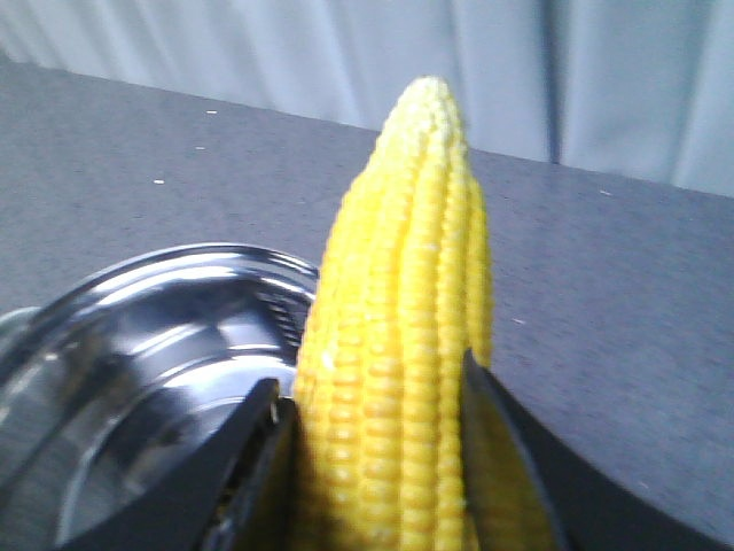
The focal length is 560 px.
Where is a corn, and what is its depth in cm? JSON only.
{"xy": [401, 304], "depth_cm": 11.1}
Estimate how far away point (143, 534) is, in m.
0.065
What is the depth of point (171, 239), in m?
0.576
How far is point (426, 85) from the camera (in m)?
0.148
